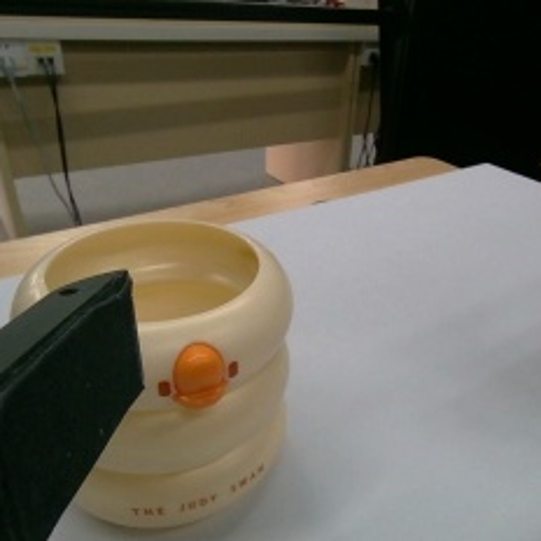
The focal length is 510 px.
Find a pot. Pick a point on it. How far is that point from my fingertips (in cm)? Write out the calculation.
Where the fingertips would meet: at (381, 308), depth ≈ 11.2 cm
Pot: at (194, 339), depth ≈ 16.2 cm
Ahead = object depth − fingertip depth = 16.2 − 11.2 = 5.0 cm
Right of the fingertips ≈ -5.5 cm
Down from the fingertips ≈ 1.3 cm
Distance = √(ahead² + right² + down²) = √(5.0² + (-5.5)² + 1.3²) = 7.5 cm
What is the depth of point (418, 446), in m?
0.253
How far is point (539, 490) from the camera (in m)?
0.236
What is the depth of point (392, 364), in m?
0.305
